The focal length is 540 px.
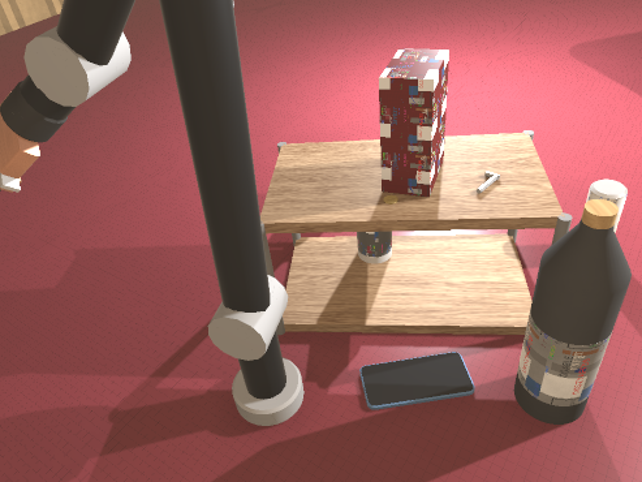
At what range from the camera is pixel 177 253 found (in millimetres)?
1056

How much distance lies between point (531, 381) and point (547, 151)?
27.38 inches

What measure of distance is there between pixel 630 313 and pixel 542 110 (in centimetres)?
69.7

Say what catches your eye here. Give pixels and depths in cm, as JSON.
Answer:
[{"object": "box", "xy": [413, 120], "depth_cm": 67.9}, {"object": "phone", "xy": [416, 381], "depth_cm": 76.4}, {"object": "bottle", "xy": [572, 317], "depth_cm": 58.6}]

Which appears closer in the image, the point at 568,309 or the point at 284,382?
the point at 568,309

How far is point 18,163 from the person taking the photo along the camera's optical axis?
1.959 feet

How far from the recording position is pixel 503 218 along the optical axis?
692 millimetres

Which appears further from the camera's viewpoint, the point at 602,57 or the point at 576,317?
the point at 602,57

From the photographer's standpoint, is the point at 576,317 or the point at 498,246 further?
the point at 498,246

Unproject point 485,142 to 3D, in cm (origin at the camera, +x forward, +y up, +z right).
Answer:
(84.3, 15.2, 25.4)

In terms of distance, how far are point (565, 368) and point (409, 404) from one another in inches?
8.25

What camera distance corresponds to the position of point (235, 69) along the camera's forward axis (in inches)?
17.86

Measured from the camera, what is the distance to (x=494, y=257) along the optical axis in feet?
3.07

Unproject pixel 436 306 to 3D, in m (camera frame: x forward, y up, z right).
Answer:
(0.858, -0.104, 0.183)

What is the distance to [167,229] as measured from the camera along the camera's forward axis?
1122 millimetres

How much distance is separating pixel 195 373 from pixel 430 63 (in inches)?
21.94

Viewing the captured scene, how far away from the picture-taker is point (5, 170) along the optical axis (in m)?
0.60

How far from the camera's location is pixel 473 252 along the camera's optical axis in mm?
951
